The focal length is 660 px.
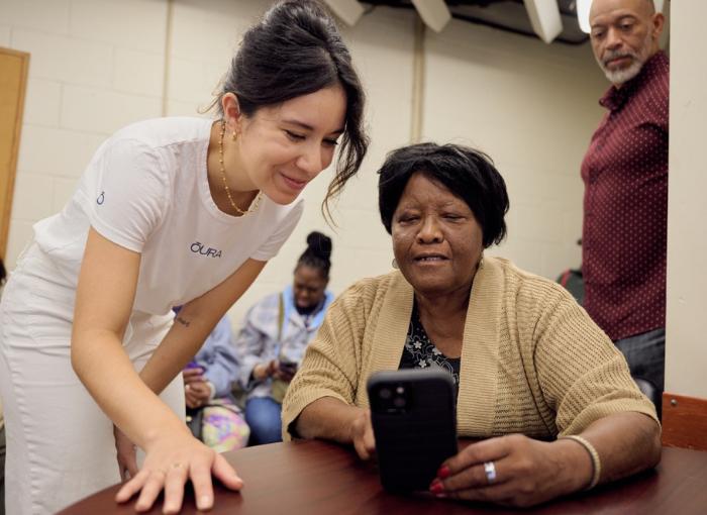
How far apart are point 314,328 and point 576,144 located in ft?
7.20

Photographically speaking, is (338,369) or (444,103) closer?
(338,369)

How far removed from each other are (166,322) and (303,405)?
518mm

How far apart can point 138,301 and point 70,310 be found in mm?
135

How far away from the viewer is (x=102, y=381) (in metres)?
0.92

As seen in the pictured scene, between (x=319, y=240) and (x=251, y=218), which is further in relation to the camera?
(x=319, y=240)

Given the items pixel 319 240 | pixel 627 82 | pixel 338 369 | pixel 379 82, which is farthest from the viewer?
pixel 379 82

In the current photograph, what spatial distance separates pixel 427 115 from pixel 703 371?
8.89 feet

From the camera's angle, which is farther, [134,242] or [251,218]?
[251,218]

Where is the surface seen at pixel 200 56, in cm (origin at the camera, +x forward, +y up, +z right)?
(342, 104, -79)

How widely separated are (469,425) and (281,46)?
746 millimetres

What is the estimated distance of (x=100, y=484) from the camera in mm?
1249

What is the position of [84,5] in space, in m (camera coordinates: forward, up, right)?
(3.18, 1.21, -1.30)

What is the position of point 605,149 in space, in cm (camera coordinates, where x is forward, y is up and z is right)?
(197, 32, 75)

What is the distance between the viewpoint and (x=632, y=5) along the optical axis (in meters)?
1.97

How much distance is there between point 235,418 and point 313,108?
79.7 inches

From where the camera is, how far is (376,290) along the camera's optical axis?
1.43m

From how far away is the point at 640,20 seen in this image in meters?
1.97

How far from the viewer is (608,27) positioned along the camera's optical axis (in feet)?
6.61

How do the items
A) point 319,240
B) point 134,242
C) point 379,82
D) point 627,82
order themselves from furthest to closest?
point 379,82, point 319,240, point 627,82, point 134,242

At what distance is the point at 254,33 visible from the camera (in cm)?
122

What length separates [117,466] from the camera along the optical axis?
1296 millimetres

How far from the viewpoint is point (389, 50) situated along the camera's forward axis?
3.80 metres
